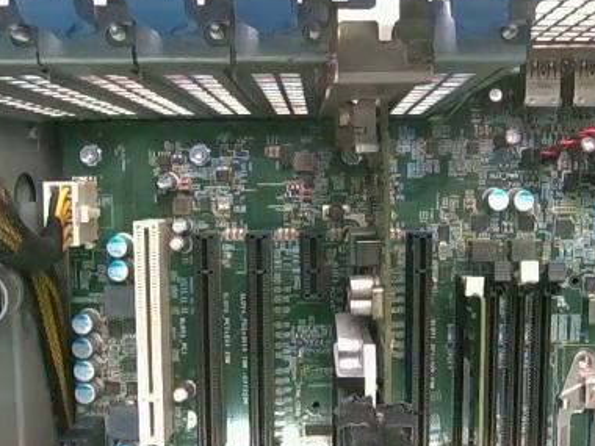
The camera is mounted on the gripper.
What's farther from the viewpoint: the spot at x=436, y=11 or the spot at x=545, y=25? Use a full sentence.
In terms of distance to the camera, between the spot at x=436, y=11 and the spot at x=545, y=25 the larger belongs to the spot at x=545, y=25.
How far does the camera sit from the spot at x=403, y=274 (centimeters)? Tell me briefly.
From the lens, the spot at x=403, y=274 is about 23.8cm away.
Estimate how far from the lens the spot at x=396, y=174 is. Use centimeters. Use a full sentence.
The z-distance from the camera to the spot at x=396, y=174 is 23.9cm.
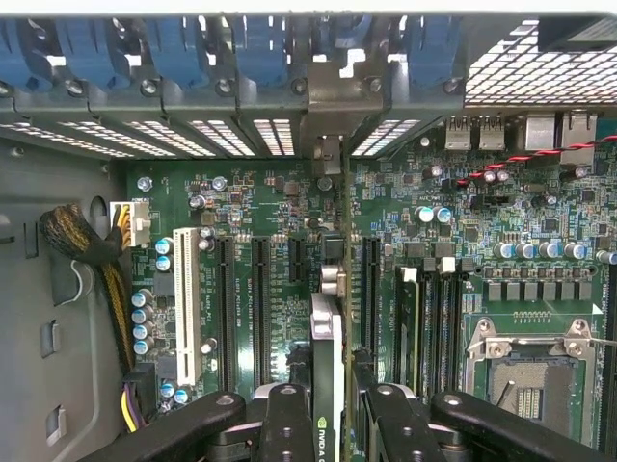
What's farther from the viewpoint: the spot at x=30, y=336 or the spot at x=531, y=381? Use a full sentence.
In terms of distance to the camera, between the spot at x=30, y=336 and the spot at x=531, y=381 the larger belongs to the spot at x=531, y=381.
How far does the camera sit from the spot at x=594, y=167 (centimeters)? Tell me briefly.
From the lens, the spot at x=594, y=167 is about 21.4cm away.
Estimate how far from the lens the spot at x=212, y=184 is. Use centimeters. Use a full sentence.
The z-distance from the camera to the spot at x=212, y=184 is 21.3cm.
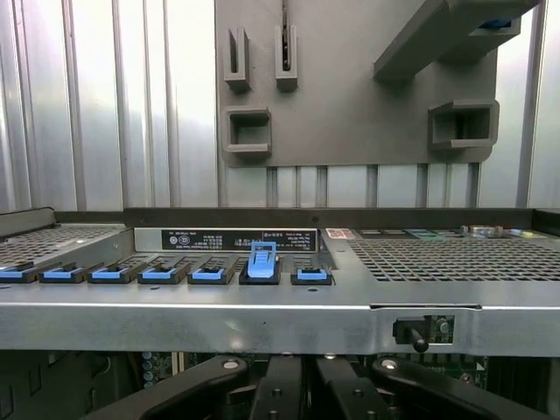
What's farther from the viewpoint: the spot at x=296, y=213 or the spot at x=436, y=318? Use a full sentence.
In terms of distance to the camera, between the spot at x=296, y=213 and the spot at x=436, y=318 the larger belongs to the spot at x=296, y=213.
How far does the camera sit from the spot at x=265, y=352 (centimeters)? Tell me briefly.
From the lens, the spot at x=265, y=352 is about 11.5cm away.
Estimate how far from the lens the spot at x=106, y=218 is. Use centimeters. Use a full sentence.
The z-distance from the camera to the spot at x=106, y=218 is 28.7cm.
